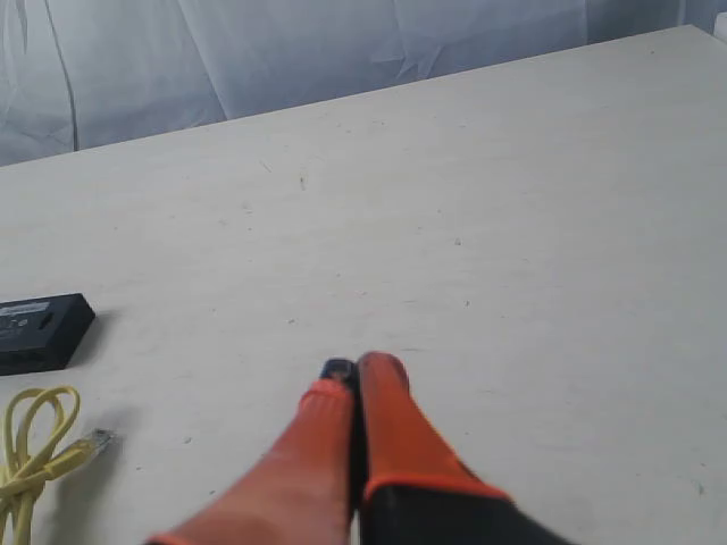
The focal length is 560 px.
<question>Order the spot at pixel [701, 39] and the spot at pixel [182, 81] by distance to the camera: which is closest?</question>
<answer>the spot at pixel [701, 39]</answer>
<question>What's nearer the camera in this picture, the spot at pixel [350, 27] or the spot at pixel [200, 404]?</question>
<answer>the spot at pixel [200, 404]</answer>
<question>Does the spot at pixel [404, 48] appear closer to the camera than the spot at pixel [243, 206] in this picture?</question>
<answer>no</answer>
